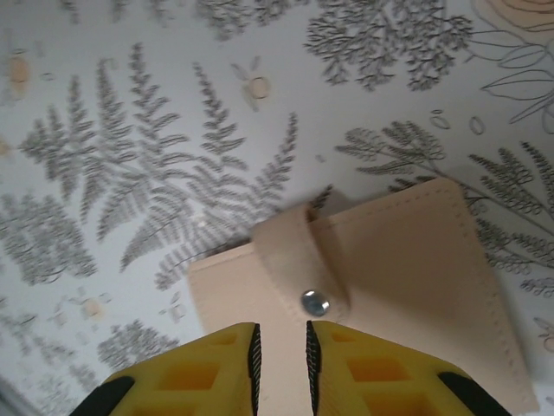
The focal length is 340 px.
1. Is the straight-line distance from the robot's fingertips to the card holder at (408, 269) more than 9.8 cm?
no
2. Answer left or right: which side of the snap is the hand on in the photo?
left
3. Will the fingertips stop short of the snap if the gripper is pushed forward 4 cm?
no
